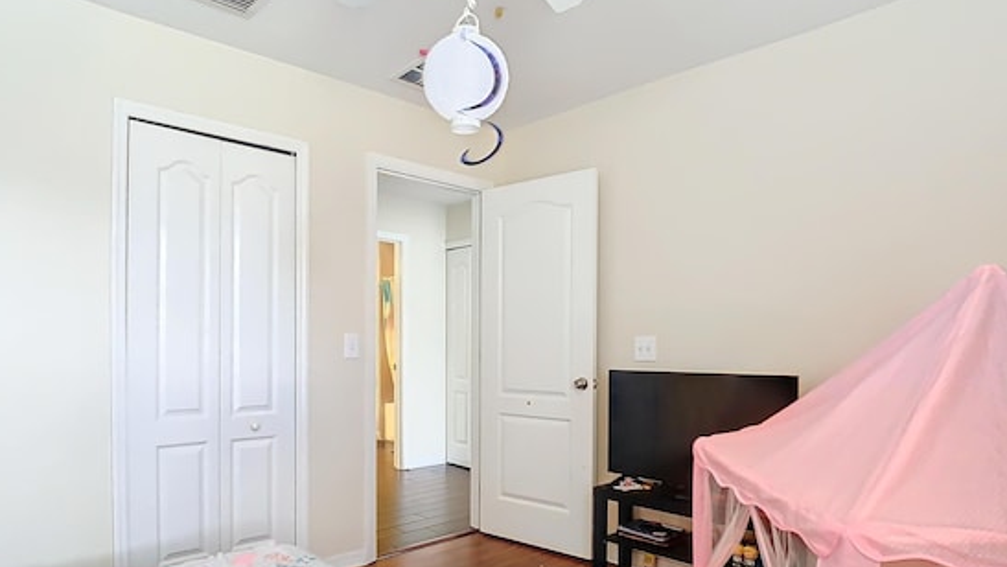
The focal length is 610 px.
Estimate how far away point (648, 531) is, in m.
3.131
